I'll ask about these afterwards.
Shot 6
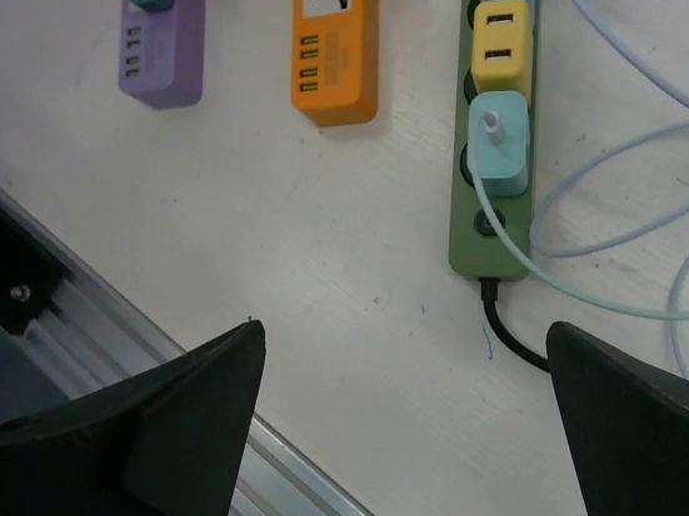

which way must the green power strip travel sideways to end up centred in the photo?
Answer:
Left.
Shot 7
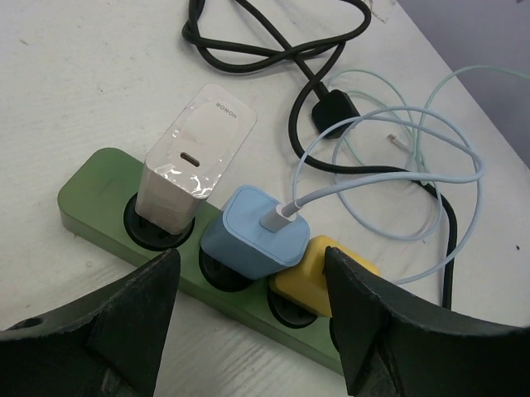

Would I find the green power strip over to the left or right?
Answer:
Left.
